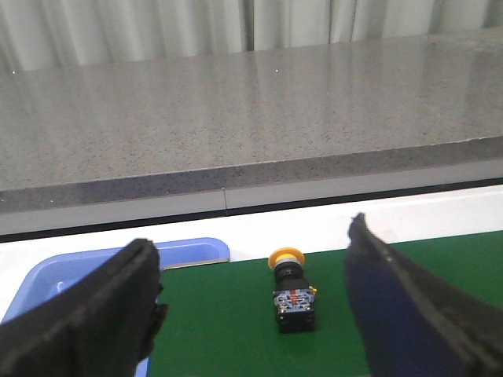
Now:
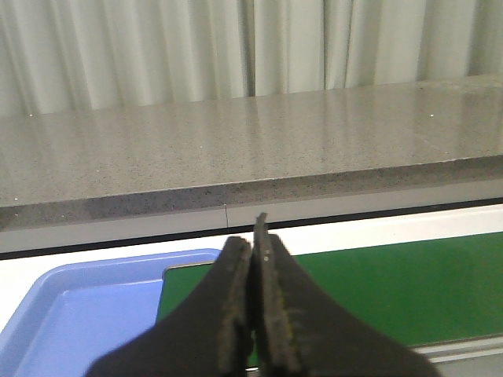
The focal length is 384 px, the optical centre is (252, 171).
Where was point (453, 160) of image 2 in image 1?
[468, 140]
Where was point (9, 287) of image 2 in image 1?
[0, 276]
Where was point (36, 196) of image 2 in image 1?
[22, 180]
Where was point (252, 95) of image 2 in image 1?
[251, 49]
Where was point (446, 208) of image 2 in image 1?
[456, 188]
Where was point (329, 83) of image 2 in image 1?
[335, 35]
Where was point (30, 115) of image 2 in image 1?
[13, 73]
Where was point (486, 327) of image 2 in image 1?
hidden
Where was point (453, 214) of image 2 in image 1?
[463, 195]
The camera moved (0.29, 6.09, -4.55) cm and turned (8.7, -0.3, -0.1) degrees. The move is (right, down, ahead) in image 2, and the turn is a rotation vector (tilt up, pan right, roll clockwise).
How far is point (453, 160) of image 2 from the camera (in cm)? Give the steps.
Match in image 1: (468, 140)
Lens distortion: small
With the camera's turn undone = (468, 140) rotated by (-8.7, 0.3, 0.1) degrees = (471, 199)
Parallax in y = 199 − 160 = 39 px
Pixels from centre = 199 − 171 = 28 px
Depth = (focal length × move down − pixels from centre × move ahead) ÷ parallax = (384 × 6.09 − 28 × (-4.55)) ÷ 39 = (2338.56 − (-127.4)) ÷ 39 = 2465.96 ÷ 39 = 63.2 cm
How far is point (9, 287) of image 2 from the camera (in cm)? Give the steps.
Match in image 1: (0, 276)
Lens distortion: small
With the camera's turn undone = (0, 276) rotated by (-8.7, 0.3, 0.1) degrees = (-11, 341)
Parallax in y = 341 − 287 = 54 px
Pixels from centre = 341 − 171 = 170 px
Depth = (focal length × move down − pixels from centre × move ahead) ÷ parallax = (384 × 6.09 − 170 × (-4.55)) ÷ 54 = (2338.56 − (-773.5)) ÷ 54 = 3112.06 ÷ 54 = 57.6 cm
